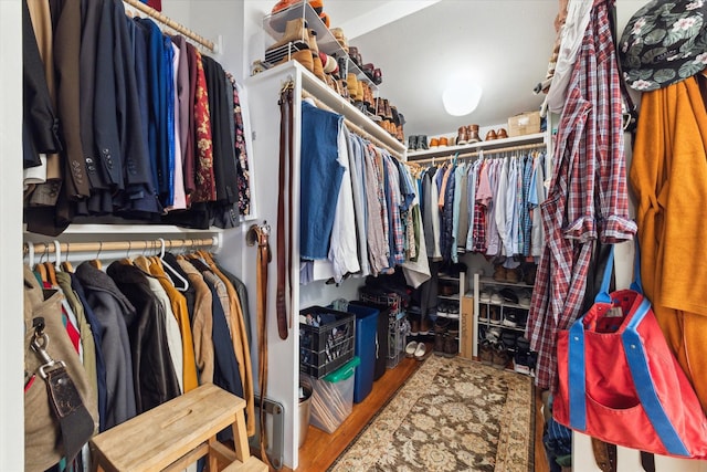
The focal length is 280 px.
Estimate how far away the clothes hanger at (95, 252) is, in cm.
99.6
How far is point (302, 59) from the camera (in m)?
1.290
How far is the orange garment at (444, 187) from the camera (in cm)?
237.1
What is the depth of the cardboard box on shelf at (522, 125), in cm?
234.4
